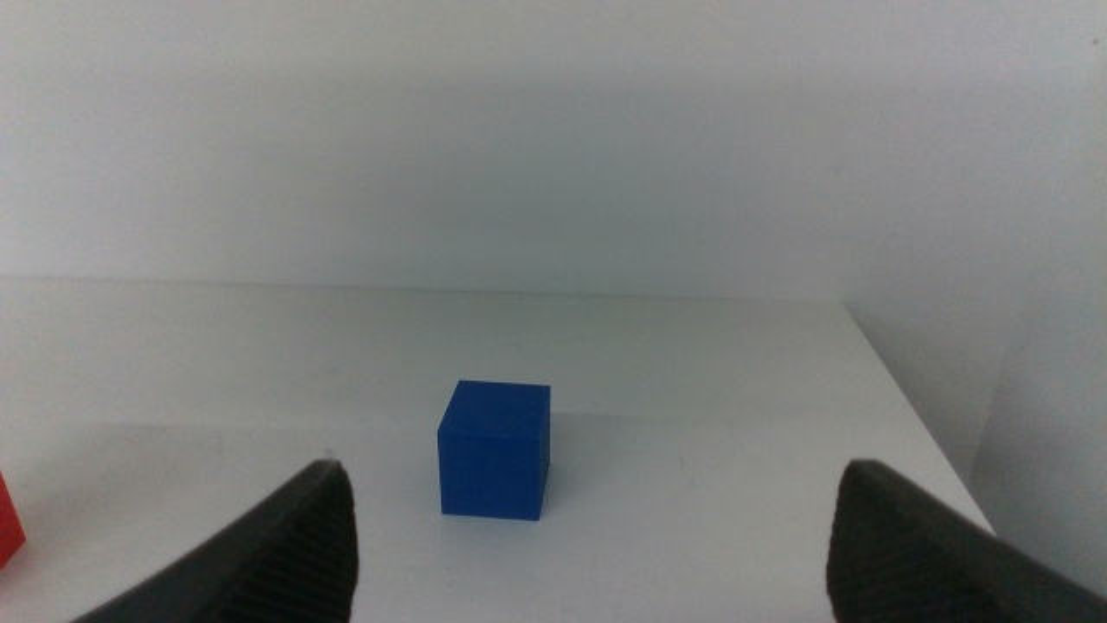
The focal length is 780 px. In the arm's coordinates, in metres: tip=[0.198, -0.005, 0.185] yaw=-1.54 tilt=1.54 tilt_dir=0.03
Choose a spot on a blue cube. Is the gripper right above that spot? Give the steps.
Blue cube: pixel (493, 452)
Going straight down, the gripper lands: below the image
Error right in the image ~ -0.033 m
Error up in the image ~ 0.226 m
Image right, in the arm's axes = (cos(yaw), sin(yaw)) = (cos(-1.54), sin(-1.54)) = (0.031, -1.000)
Image up, in the arm's axes = (-sin(yaw), cos(yaw)) = (1.000, 0.031)
Move = error right * image right + error up * image up = -0.033 * (0.031, -1.000) + 0.226 * (1.000, 0.031) = (0.225, 0.040) m
Target = tip + move = (0.198, -0.005) + (0.225, 0.040) = (0.423, 0.035) m
Length of the move = sqrt(0.225**2 + 0.040**2) = 0.229 m
Lined up (within 0.02 m)? 0.229 >= 0.02, so no
